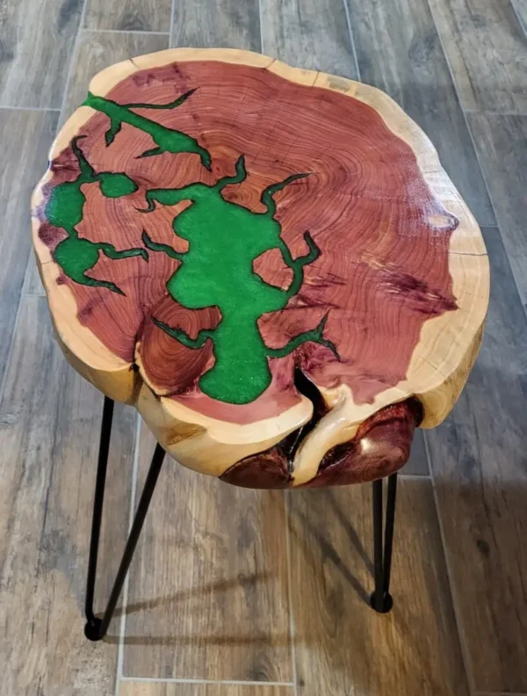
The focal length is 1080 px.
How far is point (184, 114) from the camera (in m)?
1.189
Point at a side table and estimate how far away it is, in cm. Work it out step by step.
Position in the image: (260, 277)
Opposite edges: (119, 66), (387, 606)
Size in pixels = √((387 - 119)² + (606 - 66)²) = 603 px
Actual size ≈ 60.0 cm
Distance = focal length · actual size / size in pixels = 1080 · 60.0 / 603 = 107.5 cm
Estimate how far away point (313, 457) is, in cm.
95.8
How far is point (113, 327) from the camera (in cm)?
100.8
